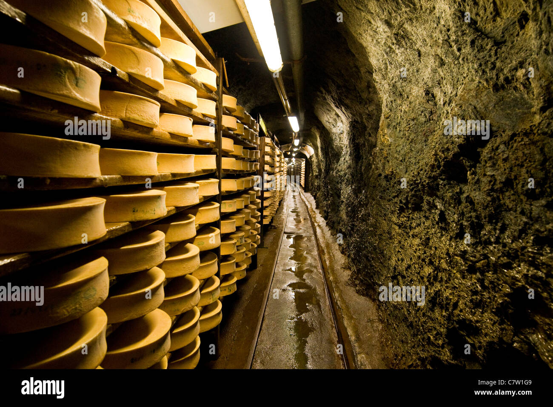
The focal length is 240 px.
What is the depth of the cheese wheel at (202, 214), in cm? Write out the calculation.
Edges: (186, 212), (219, 204)
Actual size ~ 35.9 cm
Size in pixels = sqrt((219 - 186)**2 + (212 - 204)**2) = 34 px
Depth = focal length * actual size / size in pixels = 240 * 35.9 / 34 = 253.4 cm
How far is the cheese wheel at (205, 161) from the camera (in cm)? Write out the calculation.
Edges: (193, 162), (216, 162)
Actual size ~ 23.2 cm
Size in pixels = 216 - 193 = 23 px
Depth = focal length * actual size / size in pixels = 240 * 23.2 / 23 = 242.1 cm
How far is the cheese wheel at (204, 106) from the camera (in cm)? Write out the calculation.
Edges: (194, 108), (215, 114)
Actual size ~ 22.7 cm
Size in pixels = sqrt((215 - 194)**2 + (114 - 108)**2) = 22 px
Depth = focal length * actual size / size in pixels = 240 * 22.7 / 22 = 247.6 cm
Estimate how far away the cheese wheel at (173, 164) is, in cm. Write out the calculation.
Edges: (157, 163), (194, 163)
Actual size ~ 29.8 cm
Size in pixels = 194 - 157 = 37 px
Depth = focal length * actual size / size in pixels = 240 * 29.8 / 37 = 193.3 cm
